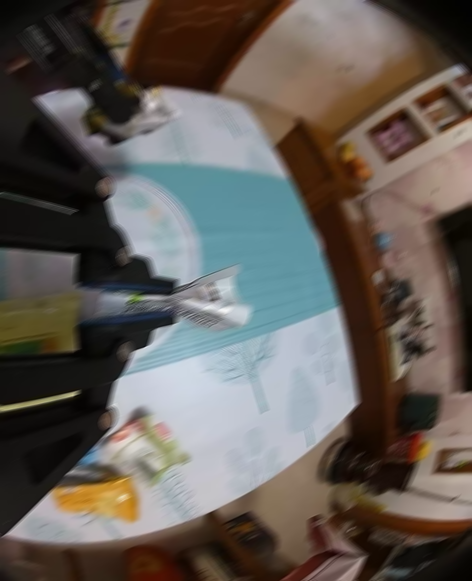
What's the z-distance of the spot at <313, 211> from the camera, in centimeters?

126.3

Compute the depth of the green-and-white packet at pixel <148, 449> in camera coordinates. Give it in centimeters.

15.6

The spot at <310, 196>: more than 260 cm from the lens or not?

Nope

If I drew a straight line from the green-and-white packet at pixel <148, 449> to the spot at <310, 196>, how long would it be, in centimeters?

139.6

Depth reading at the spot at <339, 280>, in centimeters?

124.9

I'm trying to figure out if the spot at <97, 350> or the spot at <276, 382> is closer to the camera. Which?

spot at <97, 350>

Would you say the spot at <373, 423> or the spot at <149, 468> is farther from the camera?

spot at <373, 423>

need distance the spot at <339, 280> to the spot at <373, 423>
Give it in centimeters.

108.5

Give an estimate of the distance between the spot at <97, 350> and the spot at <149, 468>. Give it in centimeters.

16.1

